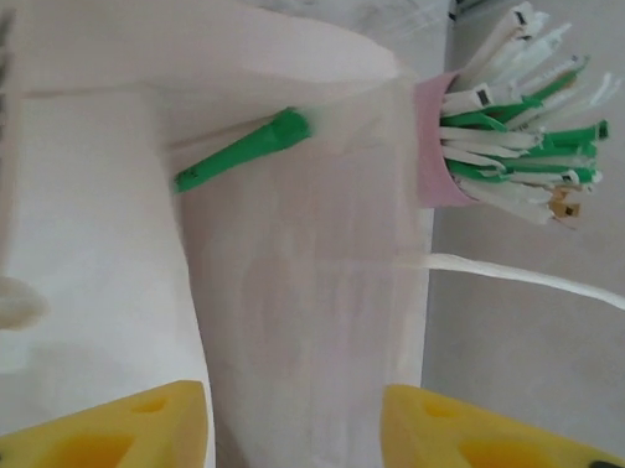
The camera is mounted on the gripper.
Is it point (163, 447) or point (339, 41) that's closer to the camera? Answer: Point (163, 447).
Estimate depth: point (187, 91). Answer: It's about 5.9 inches away.
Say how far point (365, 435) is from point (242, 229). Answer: They're about 4.2 inches apart.
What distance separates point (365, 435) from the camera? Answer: It's about 6.5 inches away.
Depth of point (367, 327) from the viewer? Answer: The depth is 6.6 inches.
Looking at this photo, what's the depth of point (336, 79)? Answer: About 6.1 inches from the camera.
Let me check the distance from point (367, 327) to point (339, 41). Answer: Approximately 3.6 inches.
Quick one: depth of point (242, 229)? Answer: Point (242, 229) sits about 8.9 inches away.
